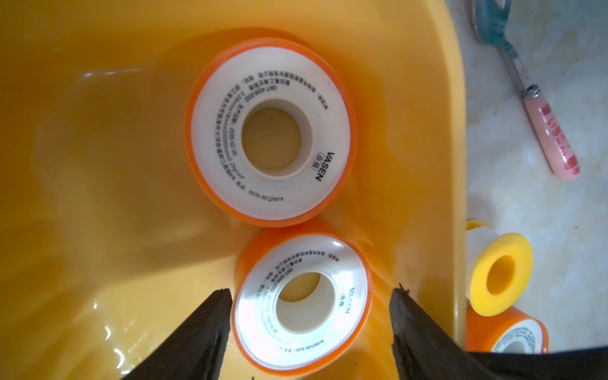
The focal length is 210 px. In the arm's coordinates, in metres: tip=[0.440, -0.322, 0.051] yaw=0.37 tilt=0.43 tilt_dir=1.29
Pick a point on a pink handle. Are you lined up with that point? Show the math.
Pink handle: pixel (537, 111)
Where the gripper would land: (294, 275)
Gap right in the image ≈ 0.177 m
Gap up in the image ≈ 0.090 m
Image right, in the arm's axes = (cos(yaw), sin(yaw)) = (cos(0.37), sin(0.37)) = (0.932, 0.362)
Image up, in the arm's axes = (-sin(yaw), cos(yaw)) = (-0.362, 0.932)
Move = gap right * image right + gap up * image up = 0.177 * (0.932, 0.362) + 0.090 * (-0.362, 0.932) = (0.132, 0.148) m
New position = tip + move = (0.440, -0.322) + (0.132, 0.148) = (0.572, -0.174) m
Length of the move = sqrt(0.132^2 + 0.148^2) = 0.198 m
Lined up (within 0.02 m)? 0.198 >= 0.02, so no
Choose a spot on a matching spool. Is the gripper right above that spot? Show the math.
Matching spool: pixel (499, 256)
Where the gripper would land: (294, 275)
Gap right in the image ≈ 0.139 m
Gap up in the image ≈ -0.002 m
Image right, in the arm's axes = (cos(yaw), sin(yaw)) = (cos(0.37), sin(0.37)) = (0.932, 0.362)
Image up, in the arm's axes = (-sin(yaw), cos(yaw)) = (-0.362, 0.932)
Move = gap right * image right + gap up * image up = 0.139 * (0.932, 0.362) + (-0.002) * (-0.362, 0.932) = (0.130, 0.048) m
New position = tip + move = (0.440, -0.322) + (0.130, 0.048) = (0.570, -0.274) m
Length of the move = sqrt(0.130^2 + 0.048^2) = 0.139 m
Lined up (within 0.02 m)? 0.139 >= 0.02, so no
